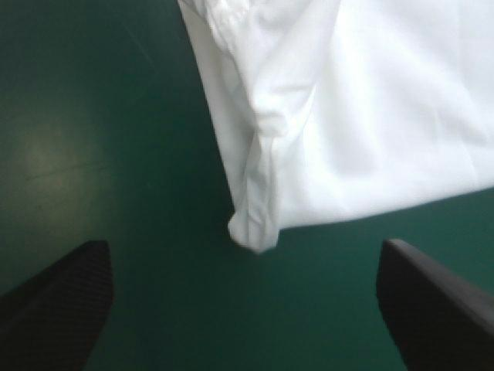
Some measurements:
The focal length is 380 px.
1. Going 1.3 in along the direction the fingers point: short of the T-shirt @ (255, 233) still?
Yep.
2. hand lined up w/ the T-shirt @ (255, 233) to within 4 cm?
Yep.
